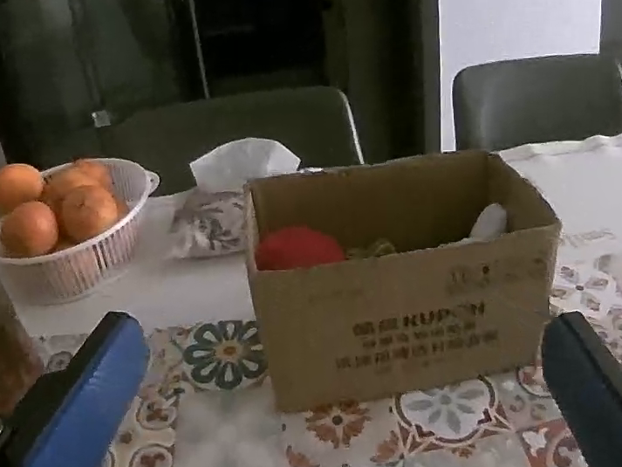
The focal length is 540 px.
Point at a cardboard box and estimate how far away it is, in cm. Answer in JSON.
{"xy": [424, 316], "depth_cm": 38.4}
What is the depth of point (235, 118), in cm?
79.6
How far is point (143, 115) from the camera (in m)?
0.79
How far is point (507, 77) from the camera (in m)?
0.88
